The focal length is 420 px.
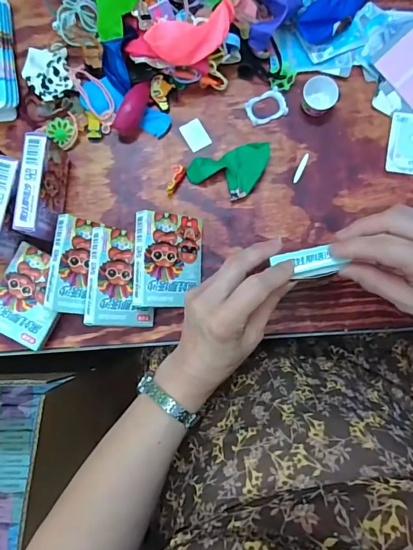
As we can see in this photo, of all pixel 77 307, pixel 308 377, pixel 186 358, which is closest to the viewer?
pixel 186 358

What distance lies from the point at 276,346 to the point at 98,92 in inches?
13.80

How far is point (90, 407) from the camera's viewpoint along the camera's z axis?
0.624 meters

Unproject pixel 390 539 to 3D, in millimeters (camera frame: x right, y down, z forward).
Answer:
(90, 130, 207)

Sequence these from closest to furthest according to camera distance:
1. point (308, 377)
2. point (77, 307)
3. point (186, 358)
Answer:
point (186, 358), point (77, 307), point (308, 377)

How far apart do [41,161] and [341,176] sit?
309 millimetres

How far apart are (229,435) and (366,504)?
0.600 feet

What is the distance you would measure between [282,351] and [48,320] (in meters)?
0.258

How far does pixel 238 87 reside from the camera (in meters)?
0.470

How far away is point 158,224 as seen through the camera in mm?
403

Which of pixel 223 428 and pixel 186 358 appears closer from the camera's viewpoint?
pixel 186 358

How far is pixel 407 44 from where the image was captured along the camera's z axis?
1.508 feet

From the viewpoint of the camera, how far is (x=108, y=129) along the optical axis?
1.507 ft

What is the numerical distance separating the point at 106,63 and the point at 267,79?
0.174 m

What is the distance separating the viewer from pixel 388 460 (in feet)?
1.109

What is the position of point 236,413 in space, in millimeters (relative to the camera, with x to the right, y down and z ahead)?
(30, 140, 423)

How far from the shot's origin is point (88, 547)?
0.302 meters

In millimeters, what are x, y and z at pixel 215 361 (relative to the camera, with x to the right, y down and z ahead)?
(7, 70, 342)

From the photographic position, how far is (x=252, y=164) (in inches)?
17.57

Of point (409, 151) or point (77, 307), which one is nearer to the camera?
point (77, 307)

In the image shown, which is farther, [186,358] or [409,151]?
[409,151]

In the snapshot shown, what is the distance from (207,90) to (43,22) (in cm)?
20.1

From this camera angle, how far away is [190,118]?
1.521 feet
